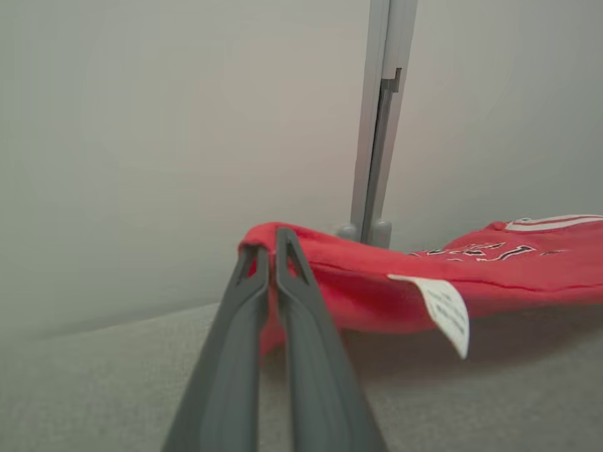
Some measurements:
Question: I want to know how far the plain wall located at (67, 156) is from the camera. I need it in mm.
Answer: 390 millimeters

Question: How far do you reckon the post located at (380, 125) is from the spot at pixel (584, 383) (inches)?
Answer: 15.3 inches

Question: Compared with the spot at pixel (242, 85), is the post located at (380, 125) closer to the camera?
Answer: nope

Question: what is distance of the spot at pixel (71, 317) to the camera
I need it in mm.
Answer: 510 millimeters

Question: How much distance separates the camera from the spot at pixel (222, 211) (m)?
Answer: 0.485 meters

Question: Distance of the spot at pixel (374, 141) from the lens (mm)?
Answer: 496 millimeters

